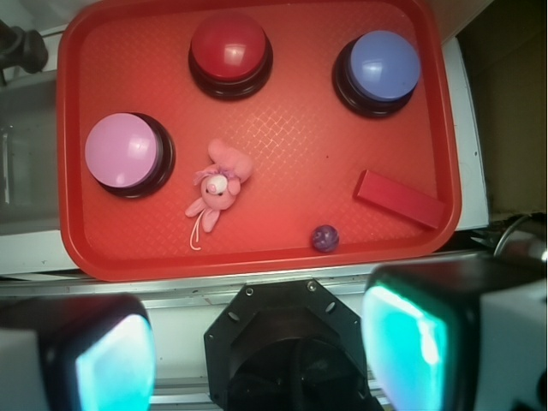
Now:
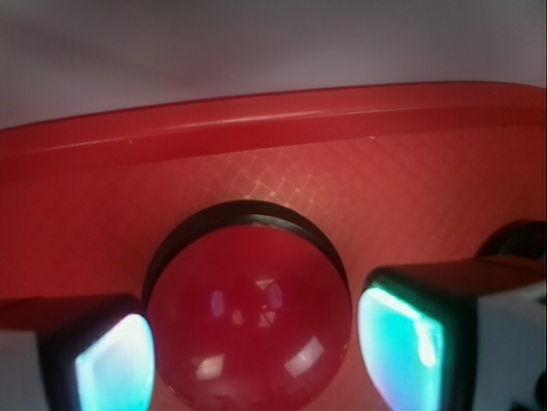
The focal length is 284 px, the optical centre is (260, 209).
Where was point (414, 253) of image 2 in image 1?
[309, 50]
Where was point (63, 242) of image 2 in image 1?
[160, 38]
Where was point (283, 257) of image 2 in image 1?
[242, 20]
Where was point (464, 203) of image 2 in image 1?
[335, 32]
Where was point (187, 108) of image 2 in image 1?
out of view
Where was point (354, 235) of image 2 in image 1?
[280, 41]
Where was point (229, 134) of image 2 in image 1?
out of view
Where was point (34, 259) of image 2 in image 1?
[147, 44]
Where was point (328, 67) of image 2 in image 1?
out of view
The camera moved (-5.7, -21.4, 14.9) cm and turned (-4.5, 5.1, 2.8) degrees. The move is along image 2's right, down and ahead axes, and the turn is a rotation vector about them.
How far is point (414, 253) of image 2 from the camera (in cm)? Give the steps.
In image 1: (309, 50)
Lens distortion: small
Corrected for the turn = (309, 50) rotated by (4.5, -5.1, -2.8) degrees = (276, 19)
Shift in y = 19 - 253 = -234 px
Pixels from centre = 19 - 209 = -190 px
Depth = (focal length * move down - pixels from centre * move ahead) / shift = (284 * (-21.4) - (-190) * 14.9) / (-234) = (-6077.6 - (-2831)) / (-234) = -3246.6 / (-234) = 13.9 cm
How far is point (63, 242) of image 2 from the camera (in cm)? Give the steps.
In image 1: (160, 38)
Lens distortion: too large to triangulate
Depth by eye ≈ 11.7 cm
